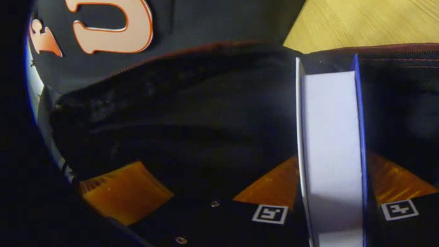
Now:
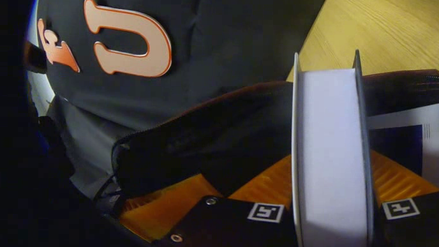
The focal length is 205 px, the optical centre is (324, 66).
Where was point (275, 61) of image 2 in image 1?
[269, 27]
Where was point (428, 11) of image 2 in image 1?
out of view
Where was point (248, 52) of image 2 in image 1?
[238, 20]
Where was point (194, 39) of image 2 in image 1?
[178, 7]
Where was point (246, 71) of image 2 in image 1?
[236, 41]
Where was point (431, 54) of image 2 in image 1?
out of view
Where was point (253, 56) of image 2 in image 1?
[244, 25]
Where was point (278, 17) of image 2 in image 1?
out of view
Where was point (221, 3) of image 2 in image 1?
out of view
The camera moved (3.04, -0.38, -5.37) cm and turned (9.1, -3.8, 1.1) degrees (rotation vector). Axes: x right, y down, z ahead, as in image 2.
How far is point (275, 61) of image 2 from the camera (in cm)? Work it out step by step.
Same point in image 1: (269, 27)
Lens distortion: too large to triangulate
Estimated depth: about 58.9 cm
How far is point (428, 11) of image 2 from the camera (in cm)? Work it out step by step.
Same point in image 1: out of view, so can't triangulate
Estimated depth: about 23.3 cm
